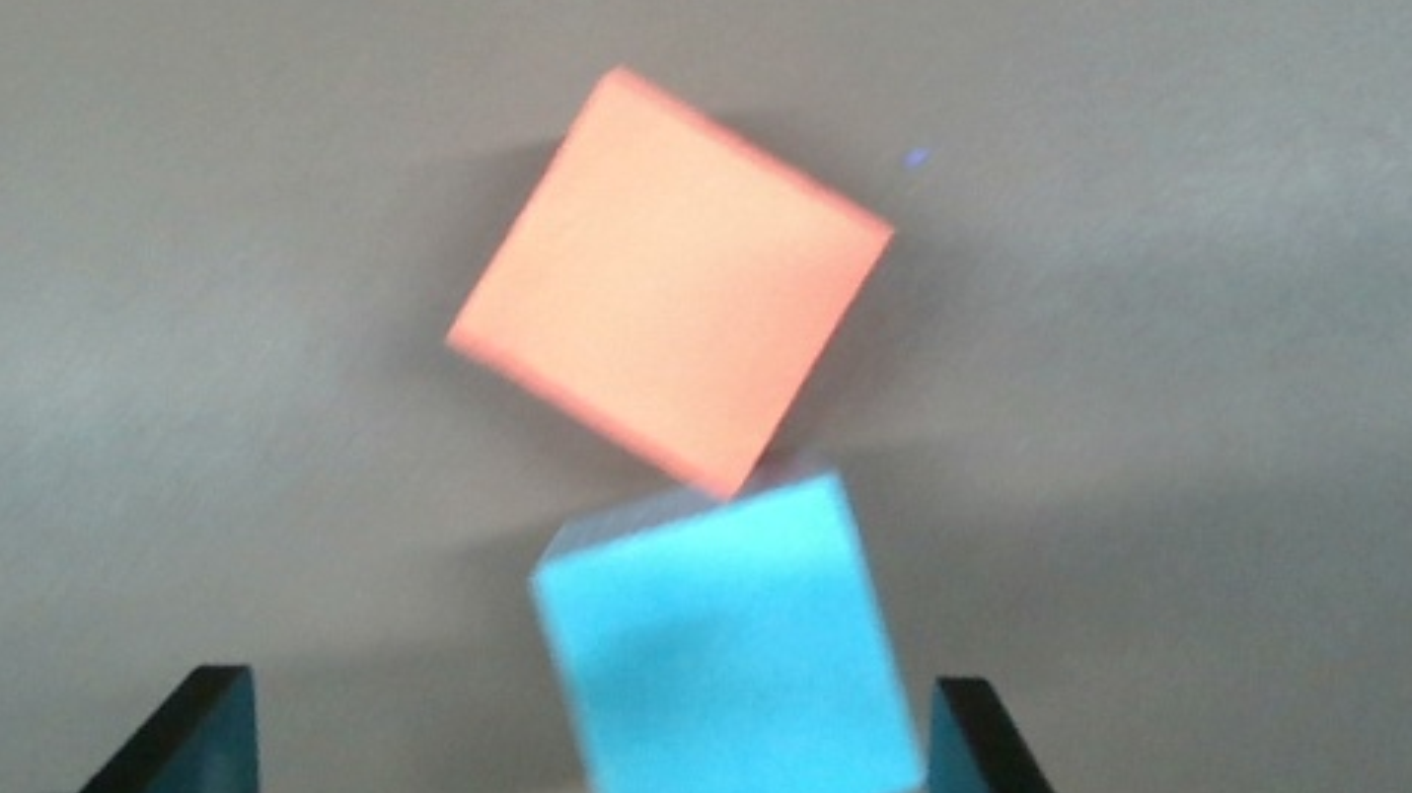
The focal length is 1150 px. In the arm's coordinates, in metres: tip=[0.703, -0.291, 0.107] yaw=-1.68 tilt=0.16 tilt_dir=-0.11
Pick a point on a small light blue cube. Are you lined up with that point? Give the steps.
Small light blue cube: pixel (729, 667)
Going straight down, the gripper lands at: (613, 651)
Offset right in the picture ≈ 0.022 m
Offset up in the picture ≈ -0.004 m
Picture right, in the arm's axes = (cos(yaw), sin(yaw)) = (cos(-1.68), sin(-1.68)) = (-0.109, -0.994)
Picture up, in the arm's axes = (-sin(yaw), cos(yaw)) = (0.994, -0.109)
Move = offset right × picture right + offset up × picture up = 0.022 × (-0.109, -0.994) + (-0.004) × (0.994, -0.109) = (-0.006, -0.021) m
Goal = tip + move = (0.703, -0.291) + (-0.006, -0.021) = (0.697, -0.312) m
Distance to move = √((-0.006)² + (-0.021)²) = 0.022 m
Lined up (within 0.02 m)? 0.022 ≥ 0.02, so no
